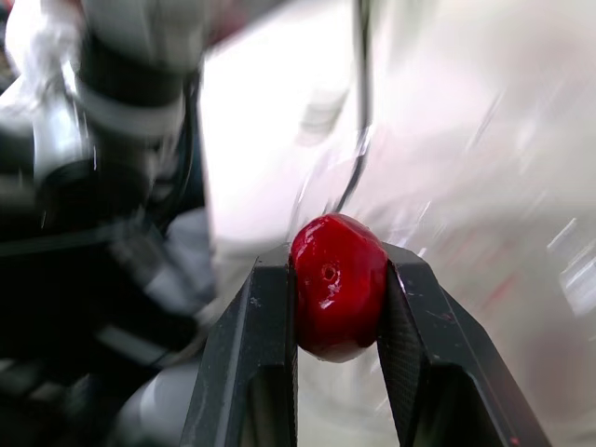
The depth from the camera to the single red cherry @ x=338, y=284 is 7.3 cm.
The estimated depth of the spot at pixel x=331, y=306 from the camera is 7.2 cm.
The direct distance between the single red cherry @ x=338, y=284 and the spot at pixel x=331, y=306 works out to 0.5 cm.
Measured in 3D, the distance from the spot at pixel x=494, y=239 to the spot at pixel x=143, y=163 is 22.6 cm.
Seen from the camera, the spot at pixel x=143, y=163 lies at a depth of 23.5 cm.
